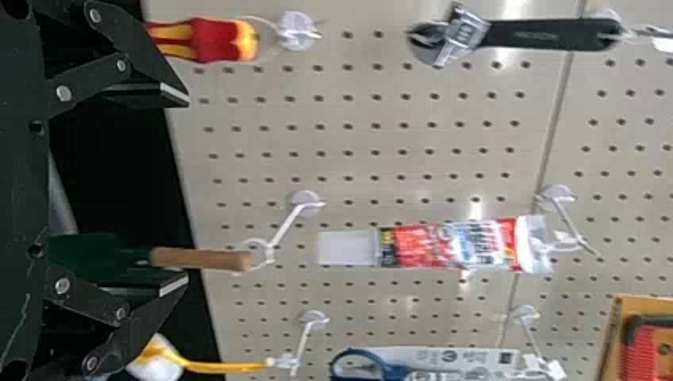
- What distance separates the surface at 353,156 from the camera? (in centimetres)
- 37.3 cm.
- Looking at this photo, is the surface at 286,210 or the surface at 262,61 farther from where the picture was taken?
- The surface at 286,210.
- What is the direct line distance between the surface at 353,156 and the surface at 402,123? (in centimetres)
- 6.2 cm.
